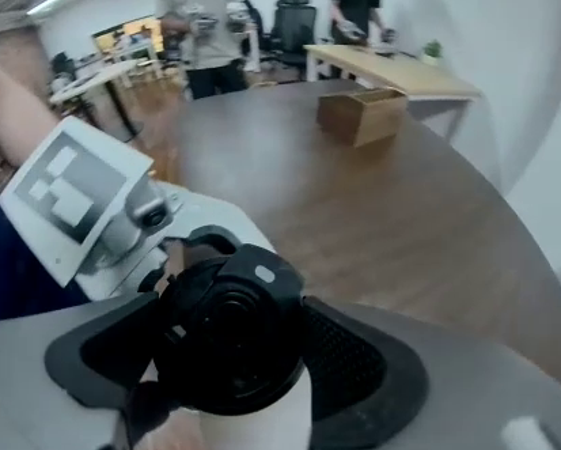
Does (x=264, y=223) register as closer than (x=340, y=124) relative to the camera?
Yes

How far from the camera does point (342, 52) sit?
3.606ft

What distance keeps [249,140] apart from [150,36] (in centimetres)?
450.9

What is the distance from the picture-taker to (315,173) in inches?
16.88

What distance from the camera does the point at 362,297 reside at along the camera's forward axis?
29.8 centimetres

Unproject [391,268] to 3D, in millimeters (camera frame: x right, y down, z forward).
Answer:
(180, 72, 324)

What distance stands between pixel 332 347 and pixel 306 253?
0.252 m

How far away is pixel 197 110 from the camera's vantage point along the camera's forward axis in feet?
1.839

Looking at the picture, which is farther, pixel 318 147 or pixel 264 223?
pixel 318 147

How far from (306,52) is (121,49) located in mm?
3434

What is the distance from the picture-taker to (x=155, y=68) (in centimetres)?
274.8

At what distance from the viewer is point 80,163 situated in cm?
7.6

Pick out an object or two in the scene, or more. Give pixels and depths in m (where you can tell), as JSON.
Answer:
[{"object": "cardboard box", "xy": [360, 114], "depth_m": 0.423}, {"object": "lid", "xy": [224, 324]}]

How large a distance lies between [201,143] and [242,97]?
30.4 cm

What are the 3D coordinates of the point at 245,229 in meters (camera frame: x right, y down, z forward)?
(-0.026, 0.003, 0.153)

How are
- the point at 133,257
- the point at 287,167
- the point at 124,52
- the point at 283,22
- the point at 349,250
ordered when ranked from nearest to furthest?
the point at 133,257
the point at 349,250
the point at 287,167
the point at 283,22
the point at 124,52

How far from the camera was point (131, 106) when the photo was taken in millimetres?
2020

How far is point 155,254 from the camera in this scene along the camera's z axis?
0.123 metres
